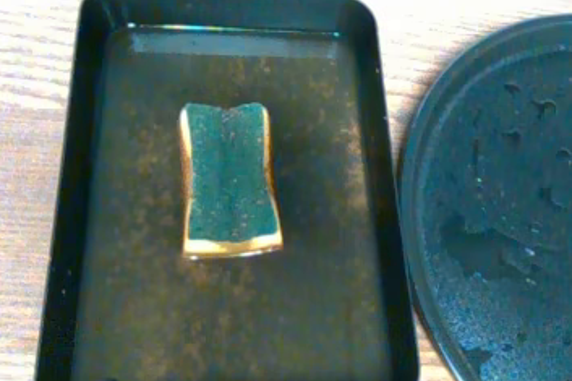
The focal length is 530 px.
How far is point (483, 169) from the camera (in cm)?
36.6
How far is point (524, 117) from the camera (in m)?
0.388
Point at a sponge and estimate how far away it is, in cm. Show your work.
Position in the image: (232, 226)
Endpoints: (183, 181), (271, 179)
Apparent size = √((271 - 183)² + (181 - 179)²) = 88 px
True size ≈ 5.0 cm
Distance = focal length × true size / apparent size = 530 × 5.0 / 88 = 30.1 cm
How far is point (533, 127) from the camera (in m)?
0.386
